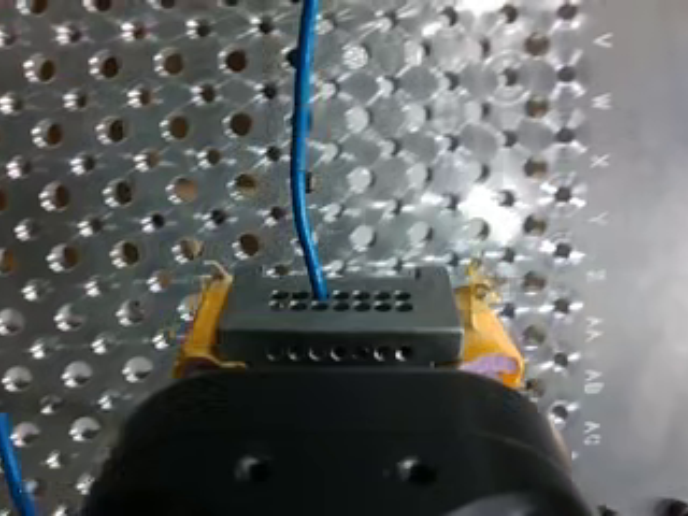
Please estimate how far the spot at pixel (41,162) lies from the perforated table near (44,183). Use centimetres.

Best guess: 0.7 centimetres.

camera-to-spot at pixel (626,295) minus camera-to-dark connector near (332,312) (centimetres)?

The gap is 12.4 centimetres.

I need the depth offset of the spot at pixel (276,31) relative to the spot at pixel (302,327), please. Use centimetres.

10.1 centimetres more distance.

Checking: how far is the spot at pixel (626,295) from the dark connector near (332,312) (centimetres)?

~16.2 centimetres

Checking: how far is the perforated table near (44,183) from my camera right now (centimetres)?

Its depth is about 20.9 centimetres.

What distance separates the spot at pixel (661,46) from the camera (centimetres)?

22.3 centimetres, roughly.

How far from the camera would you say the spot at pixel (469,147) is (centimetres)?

22.1 centimetres or so.

